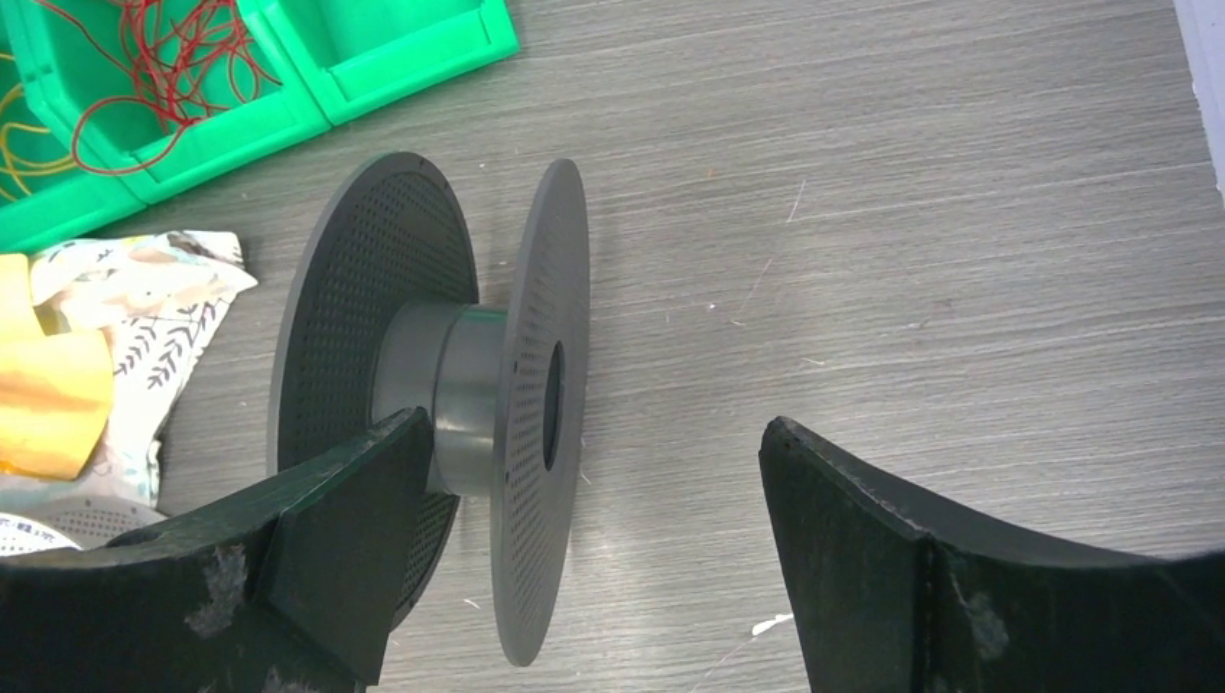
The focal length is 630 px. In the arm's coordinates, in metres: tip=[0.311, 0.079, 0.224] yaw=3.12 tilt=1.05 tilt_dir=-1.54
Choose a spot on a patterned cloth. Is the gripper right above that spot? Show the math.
Patterned cloth: at (146, 288)
Going straight down, the gripper lands at: (628, 451)
Gap right in the picture ≈ -0.295 m
Gap up in the picture ≈ 0.098 m
Picture right, in the arm's axes = (cos(yaw), sin(yaw)) = (cos(3.12), sin(3.12)) = (-1.000, 0.022)
Picture up, in the arm's axes = (-sin(yaw), cos(yaw)) = (-0.022, -1.000)
Move = gap right × picture right + gap up × picture up = -0.295 × (-1.000, 0.022) + 0.098 × (-0.022, -1.000) = (0.293, -0.104) m
Goal = tip + move = (0.311, 0.079) + (0.293, -0.104) = (0.604, -0.025) m
Length of the move = √(0.293² + (-0.104)²) = 0.311 m
Lined up (within 0.02 m)? 0.311 ≥ 0.02, so no
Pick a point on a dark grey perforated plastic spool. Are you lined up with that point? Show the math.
Dark grey perforated plastic spool: at (393, 345)
Going straight down, the gripper lands at: (628, 451)
Gap right in the picture ≈ -0.081 m
Gap up in the picture ≈ 0.034 m
Picture right, in the arm's axes = (cos(yaw), sin(yaw)) = (cos(3.12), sin(3.12)) = (-1.000, 0.022)
Picture up, in the arm's axes = (-sin(yaw), cos(yaw)) = (-0.022, -1.000)
Move = gap right × picture right + gap up × picture up = -0.081 × (-1.000, 0.022) + 0.034 × (-0.022, -1.000) = (0.080, -0.036) m
Goal = tip + move = (0.311, 0.079) + (0.080, -0.036) = (0.391, 0.043) m
Length of the move = √(0.080² + (-0.036)²) = 0.088 m
Lined up (within 0.02 m)? 0.088 ≥ 0.02, so no
